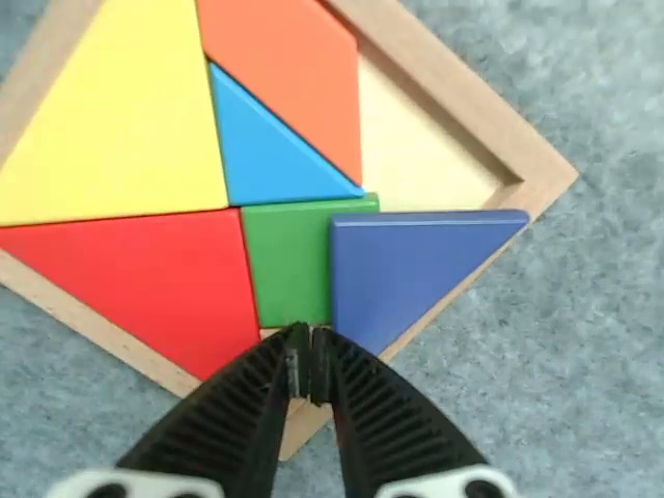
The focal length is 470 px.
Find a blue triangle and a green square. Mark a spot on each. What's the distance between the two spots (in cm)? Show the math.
Blue triangle: at (271, 165), depth ≈ 11.5 cm
Green square: at (286, 236), depth ≈ 12.1 cm
Offset across the image ≈ 1.7 cm
Depth offset = 12.1 − 11.5 = 0.6 cm
Total distance = √(offset across the image² + depth offset²) = √(1.7² + 0.6²) = 1.8 cm
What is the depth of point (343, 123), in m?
0.11
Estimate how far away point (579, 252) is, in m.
0.13
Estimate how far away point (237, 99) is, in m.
0.11
